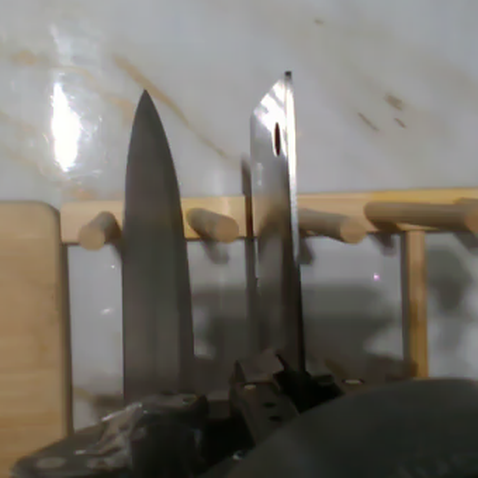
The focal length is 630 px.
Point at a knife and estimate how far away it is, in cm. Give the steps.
Pixel: (158, 342)
Edges: (120, 248), (185, 247)
Apparent span = √((185 − 120)² + (248 − 247)²) = 65 px
True span ≈ 2.8 cm
Distance from the camera = focal length × true span / apparent span = 630 × 2.8 / 65 = 27.1 cm
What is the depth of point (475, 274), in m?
0.302
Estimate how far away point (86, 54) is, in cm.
28.9
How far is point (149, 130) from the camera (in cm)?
25.8
